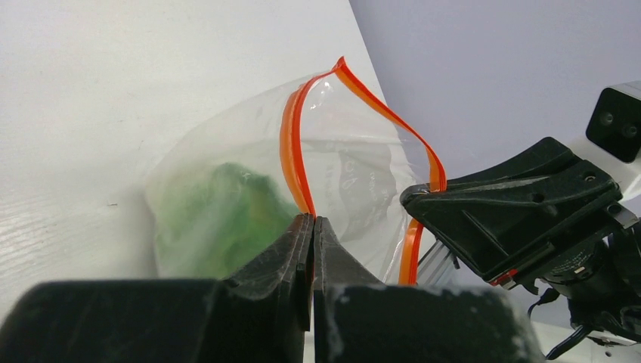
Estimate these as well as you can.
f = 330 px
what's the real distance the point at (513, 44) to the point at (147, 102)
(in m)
0.648 m

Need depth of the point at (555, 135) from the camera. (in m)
0.637 m

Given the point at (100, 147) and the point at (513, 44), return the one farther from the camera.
the point at (513, 44)

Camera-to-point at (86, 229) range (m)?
0.297 m

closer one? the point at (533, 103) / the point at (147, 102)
the point at (147, 102)

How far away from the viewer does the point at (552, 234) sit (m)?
0.208 m

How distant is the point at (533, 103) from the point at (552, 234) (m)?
0.544 m

